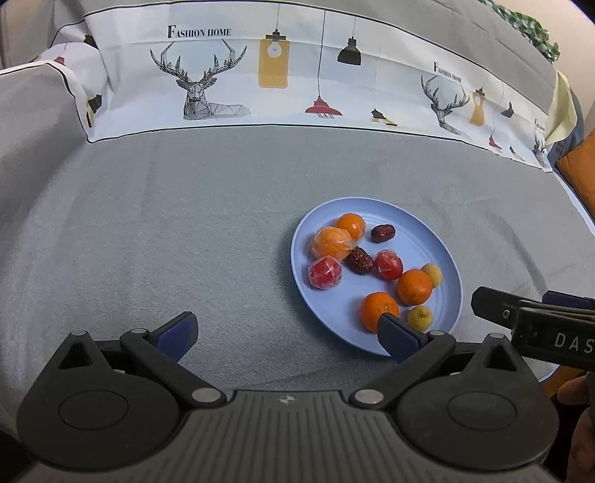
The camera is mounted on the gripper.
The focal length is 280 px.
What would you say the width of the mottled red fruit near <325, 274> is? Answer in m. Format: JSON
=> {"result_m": 0.032}
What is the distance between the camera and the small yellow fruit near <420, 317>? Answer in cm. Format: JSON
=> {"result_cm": 24.5}
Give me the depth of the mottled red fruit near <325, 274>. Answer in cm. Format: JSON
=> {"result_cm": 25.6}
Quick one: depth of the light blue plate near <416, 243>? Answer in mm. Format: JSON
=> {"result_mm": 328}
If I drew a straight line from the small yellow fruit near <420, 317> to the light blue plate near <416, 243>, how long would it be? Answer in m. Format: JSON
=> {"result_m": 0.116}
